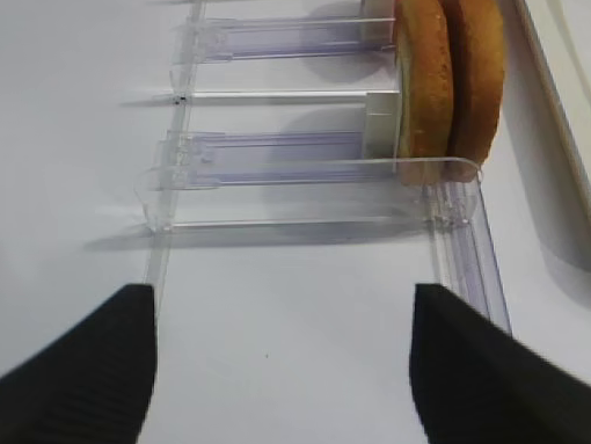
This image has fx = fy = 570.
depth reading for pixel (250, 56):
40.2 centimetres
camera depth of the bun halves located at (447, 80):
25.8 centimetres
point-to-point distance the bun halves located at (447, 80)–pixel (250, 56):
18.4 centimetres
